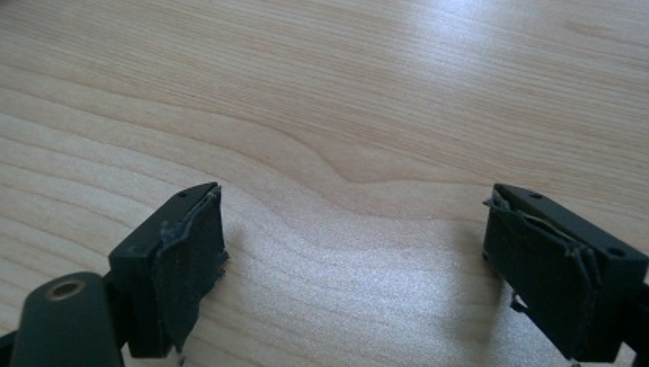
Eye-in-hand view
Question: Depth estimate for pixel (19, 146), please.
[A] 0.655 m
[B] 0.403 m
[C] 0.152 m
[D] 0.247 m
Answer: C

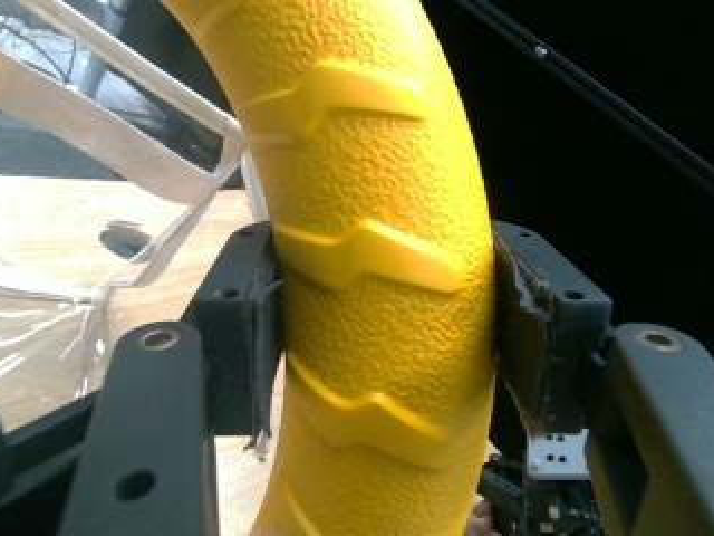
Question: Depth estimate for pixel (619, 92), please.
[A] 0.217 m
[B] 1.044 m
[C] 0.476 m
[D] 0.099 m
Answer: B

